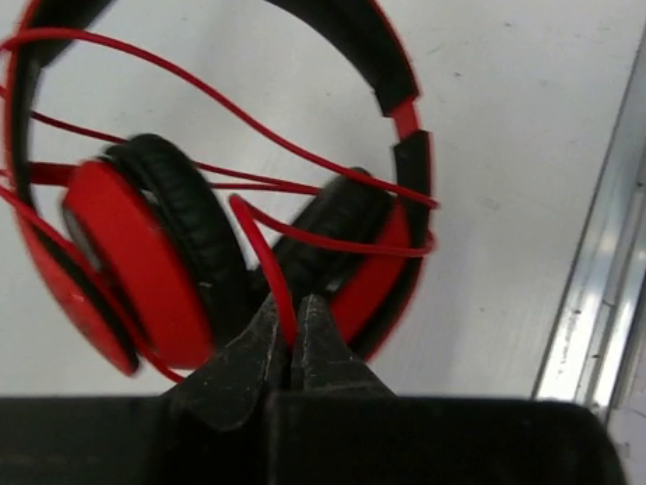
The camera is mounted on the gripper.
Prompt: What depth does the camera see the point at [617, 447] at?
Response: 0.293m

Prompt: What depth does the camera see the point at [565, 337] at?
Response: 0.320m

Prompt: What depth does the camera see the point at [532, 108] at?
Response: 0.361m

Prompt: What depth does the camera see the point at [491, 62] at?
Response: 0.376m

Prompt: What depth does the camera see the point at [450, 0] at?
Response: 0.395m

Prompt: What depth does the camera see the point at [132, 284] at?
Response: 0.173m

